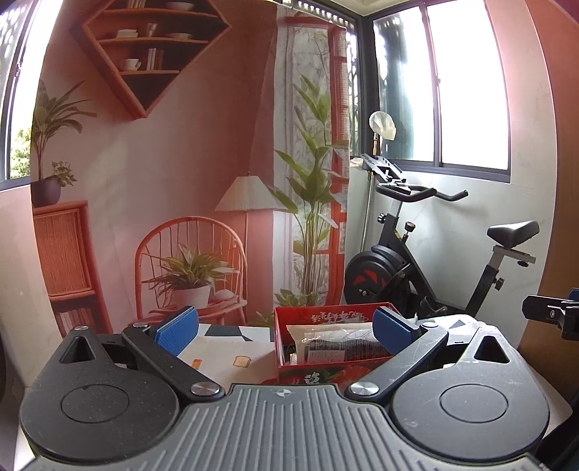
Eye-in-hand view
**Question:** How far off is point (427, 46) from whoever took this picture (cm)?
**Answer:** around 124.4 cm

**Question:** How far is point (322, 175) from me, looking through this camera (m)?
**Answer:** around 1.106 m

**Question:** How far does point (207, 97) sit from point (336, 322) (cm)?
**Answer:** around 80.9 cm

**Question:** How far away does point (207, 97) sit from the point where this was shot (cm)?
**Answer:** around 78.7 cm

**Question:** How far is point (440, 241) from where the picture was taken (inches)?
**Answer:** around 53.2 in

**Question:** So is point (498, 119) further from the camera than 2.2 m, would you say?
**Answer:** no

